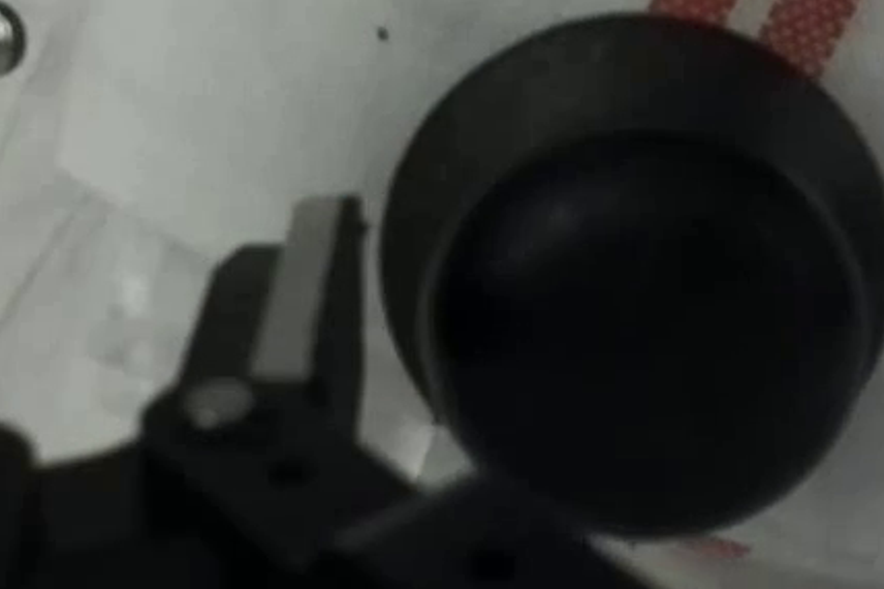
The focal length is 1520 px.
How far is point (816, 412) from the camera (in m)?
0.18
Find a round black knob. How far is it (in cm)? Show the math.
Location: (635, 209)
Endpoints: (413, 138), (857, 390)
Apparent size = √((857 − 413)² + (390 − 138)²) = 511 px
Real size ≈ 6.2 cm
Depth = focal length × real size / apparent size = 1520 × 6.2 / 511 = 18.4 cm
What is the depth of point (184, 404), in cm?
11.5
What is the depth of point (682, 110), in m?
0.18
